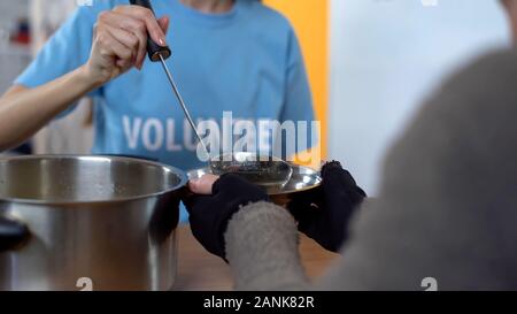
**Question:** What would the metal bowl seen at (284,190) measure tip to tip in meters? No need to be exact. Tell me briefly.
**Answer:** Roughly 0.2 meters.

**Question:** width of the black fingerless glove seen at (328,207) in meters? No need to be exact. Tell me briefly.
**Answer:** I'd estimate 0.1 meters.

